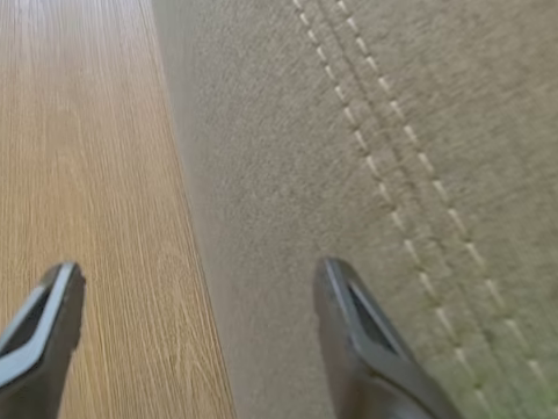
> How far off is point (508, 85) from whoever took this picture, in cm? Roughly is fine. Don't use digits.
ten centimetres
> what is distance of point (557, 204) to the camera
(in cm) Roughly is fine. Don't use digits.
nine centimetres
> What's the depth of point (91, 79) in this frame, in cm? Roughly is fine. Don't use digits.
fifty-nine centimetres
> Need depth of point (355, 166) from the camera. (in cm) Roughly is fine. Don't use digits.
eleven centimetres
